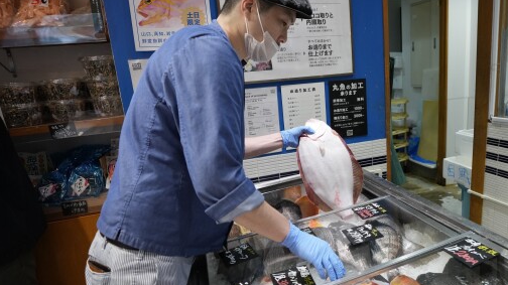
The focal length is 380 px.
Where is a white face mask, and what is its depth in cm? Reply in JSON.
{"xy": [260, 46], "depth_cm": 110.3}
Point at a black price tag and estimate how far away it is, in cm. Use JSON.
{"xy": [471, 252], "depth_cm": 95.2}
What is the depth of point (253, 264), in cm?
107.8
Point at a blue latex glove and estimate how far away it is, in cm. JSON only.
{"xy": [314, 253], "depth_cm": 100.2}
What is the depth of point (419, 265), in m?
1.005
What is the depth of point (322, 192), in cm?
129.6
